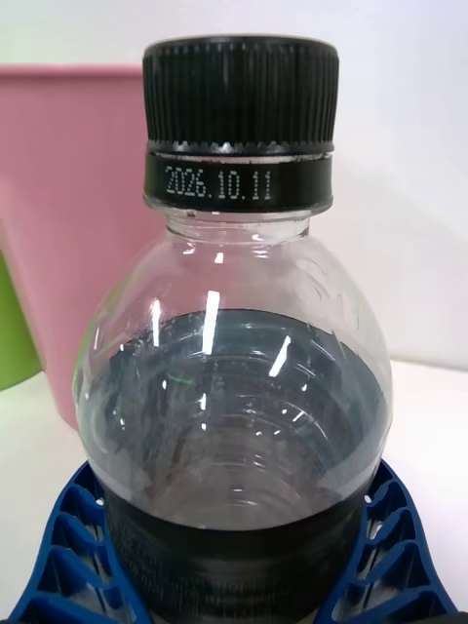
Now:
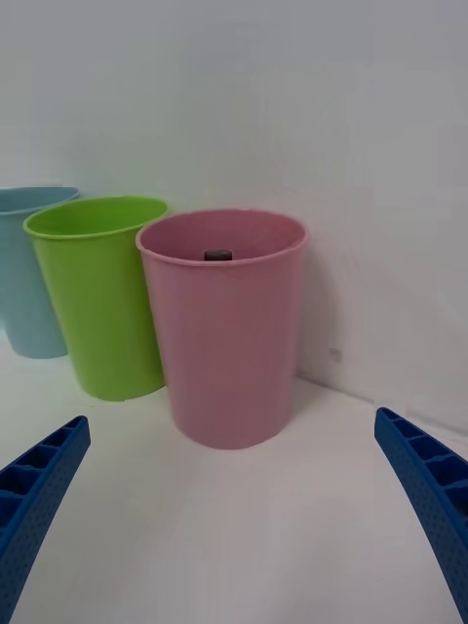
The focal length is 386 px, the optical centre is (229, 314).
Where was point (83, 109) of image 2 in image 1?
out of view
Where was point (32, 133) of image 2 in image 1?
out of view
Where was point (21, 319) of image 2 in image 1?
out of view
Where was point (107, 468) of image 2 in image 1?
out of view
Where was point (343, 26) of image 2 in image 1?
out of view
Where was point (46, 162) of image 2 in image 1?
out of view
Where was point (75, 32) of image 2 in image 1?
out of view
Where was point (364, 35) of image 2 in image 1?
out of view
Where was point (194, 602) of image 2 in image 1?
out of view
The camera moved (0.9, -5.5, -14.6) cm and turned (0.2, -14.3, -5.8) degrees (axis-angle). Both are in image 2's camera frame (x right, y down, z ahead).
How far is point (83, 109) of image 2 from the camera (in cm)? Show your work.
In image 1: out of view, so can't triangulate
Estimated depth: about 52.3 cm
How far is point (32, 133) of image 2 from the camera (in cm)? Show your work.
In image 1: out of view, so can't triangulate
Estimated depth: about 59.9 cm
